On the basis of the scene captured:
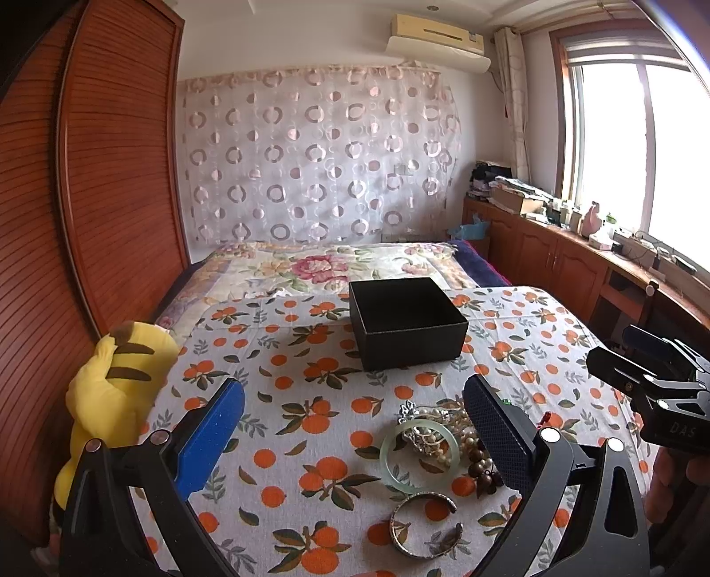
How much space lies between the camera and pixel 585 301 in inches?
41.85

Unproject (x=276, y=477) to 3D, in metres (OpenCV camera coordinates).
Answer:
(-0.068, 0.154, 0.197)

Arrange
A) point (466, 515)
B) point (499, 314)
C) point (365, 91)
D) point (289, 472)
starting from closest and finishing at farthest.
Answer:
1. point (466, 515)
2. point (289, 472)
3. point (499, 314)
4. point (365, 91)

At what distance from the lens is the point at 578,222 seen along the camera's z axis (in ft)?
4.105

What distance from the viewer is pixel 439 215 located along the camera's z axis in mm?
2213

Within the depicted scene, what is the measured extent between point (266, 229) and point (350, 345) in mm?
2004

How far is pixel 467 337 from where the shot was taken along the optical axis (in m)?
0.372

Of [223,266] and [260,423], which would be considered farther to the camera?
[223,266]

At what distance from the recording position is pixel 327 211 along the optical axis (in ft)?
6.974

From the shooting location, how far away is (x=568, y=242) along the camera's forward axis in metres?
1.148

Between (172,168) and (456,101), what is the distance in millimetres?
2185

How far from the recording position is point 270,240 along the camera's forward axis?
216.7 centimetres

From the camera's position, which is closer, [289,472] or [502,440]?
[502,440]

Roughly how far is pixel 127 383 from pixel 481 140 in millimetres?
2723

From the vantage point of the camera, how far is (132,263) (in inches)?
29.46

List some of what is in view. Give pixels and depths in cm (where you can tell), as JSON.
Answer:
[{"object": "pale green bangle", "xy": [420, 453]}, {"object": "yellow plush toy", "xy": [111, 391]}, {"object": "wooden wardrobe", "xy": [111, 178]}, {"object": "flowered quilt", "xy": [329, 266], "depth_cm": 127.4}, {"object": "silver cuff bangle", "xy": [422, 524]}, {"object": "open black box", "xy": [406, 322], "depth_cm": 39.8}]

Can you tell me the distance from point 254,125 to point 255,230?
880 mm

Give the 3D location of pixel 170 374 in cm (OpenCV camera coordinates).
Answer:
(-24.4, 9.7, 29.3)
